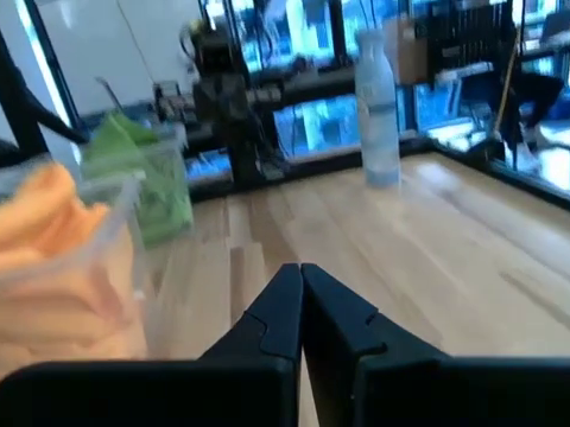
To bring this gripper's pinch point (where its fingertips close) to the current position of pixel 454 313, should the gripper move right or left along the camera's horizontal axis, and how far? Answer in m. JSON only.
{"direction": "right", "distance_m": 0.142}

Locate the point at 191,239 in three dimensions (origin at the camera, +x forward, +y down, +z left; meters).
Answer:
(0.590, 0.039, 0.144)

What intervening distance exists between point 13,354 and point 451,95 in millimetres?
2895

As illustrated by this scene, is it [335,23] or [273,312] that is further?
[335,23]

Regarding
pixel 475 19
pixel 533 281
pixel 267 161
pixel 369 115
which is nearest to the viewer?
pixel 533 281

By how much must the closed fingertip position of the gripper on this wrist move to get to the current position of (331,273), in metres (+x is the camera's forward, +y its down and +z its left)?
(0.327, 0.048, -0.046)

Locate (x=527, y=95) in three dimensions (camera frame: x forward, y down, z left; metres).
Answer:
(2.910, -0.871, -1.786)

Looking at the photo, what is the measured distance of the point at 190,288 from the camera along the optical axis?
457mm

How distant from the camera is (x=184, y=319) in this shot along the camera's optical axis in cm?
40.1

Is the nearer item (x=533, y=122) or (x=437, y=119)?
(x=437, y=119)

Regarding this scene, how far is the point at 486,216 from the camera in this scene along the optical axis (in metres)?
0.496

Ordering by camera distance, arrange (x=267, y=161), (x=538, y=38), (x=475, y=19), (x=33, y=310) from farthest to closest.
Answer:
(x=538, y=38) → (x=475, y=19) → (x=267, y=161) → (x=33, y=310)

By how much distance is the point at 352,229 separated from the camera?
0.528 meters

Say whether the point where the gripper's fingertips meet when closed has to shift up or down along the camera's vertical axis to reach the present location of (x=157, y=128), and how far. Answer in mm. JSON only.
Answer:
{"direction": "up", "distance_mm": 143}

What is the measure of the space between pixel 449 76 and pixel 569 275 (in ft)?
7.384

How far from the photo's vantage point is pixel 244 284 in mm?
446

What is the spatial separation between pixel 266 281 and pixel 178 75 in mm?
3113

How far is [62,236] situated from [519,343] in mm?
357

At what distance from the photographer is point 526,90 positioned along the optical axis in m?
2.898

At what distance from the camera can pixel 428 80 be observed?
2334 millimetres

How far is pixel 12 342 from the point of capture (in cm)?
25.6

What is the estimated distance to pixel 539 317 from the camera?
1.063 feet

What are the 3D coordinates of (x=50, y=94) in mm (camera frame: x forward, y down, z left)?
(3167, -1011, 1988)

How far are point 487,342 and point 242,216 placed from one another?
41.1 cm

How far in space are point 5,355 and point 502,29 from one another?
2695mm

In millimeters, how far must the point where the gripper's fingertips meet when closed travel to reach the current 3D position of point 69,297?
223
